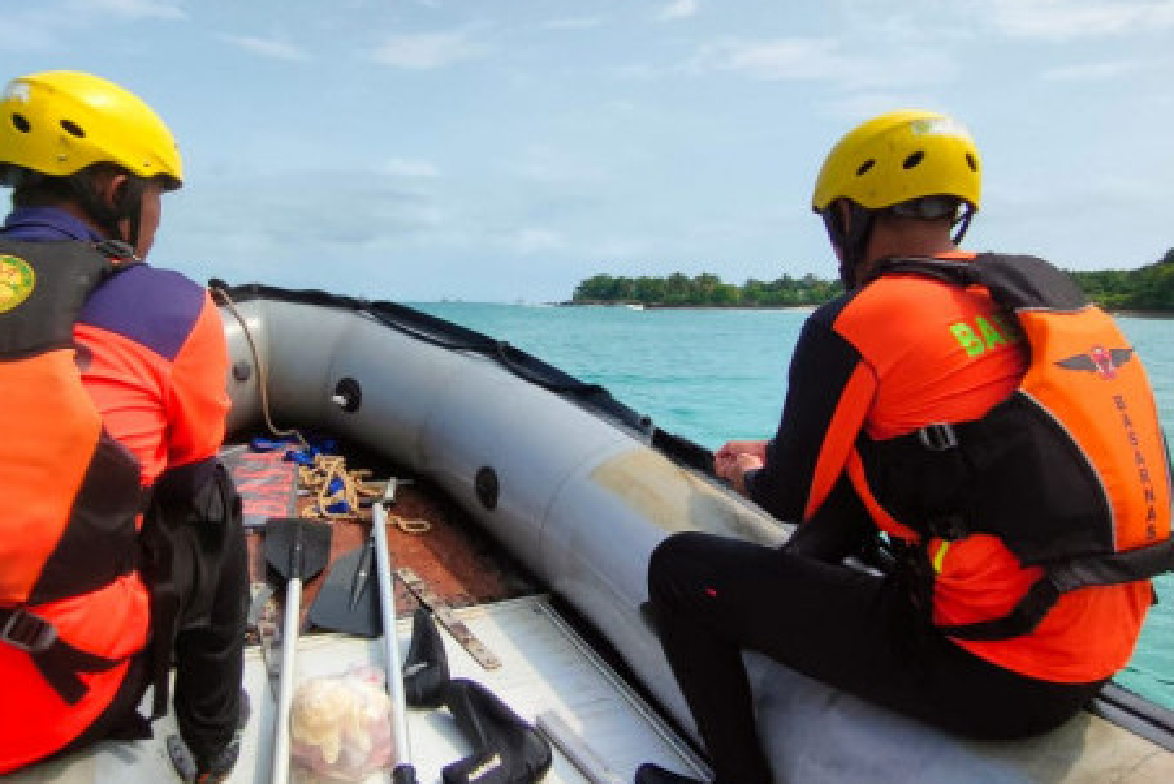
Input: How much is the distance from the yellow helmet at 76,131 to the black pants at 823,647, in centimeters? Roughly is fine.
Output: about 126cm
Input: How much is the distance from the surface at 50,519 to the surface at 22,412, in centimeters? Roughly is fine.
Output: about 11cm
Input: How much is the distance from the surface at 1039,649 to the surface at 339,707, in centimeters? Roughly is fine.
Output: about 101cm
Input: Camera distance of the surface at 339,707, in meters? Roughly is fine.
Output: about 1.47m
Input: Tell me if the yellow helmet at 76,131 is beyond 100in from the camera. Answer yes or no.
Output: no
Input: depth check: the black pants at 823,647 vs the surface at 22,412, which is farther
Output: the black pants at 823,647
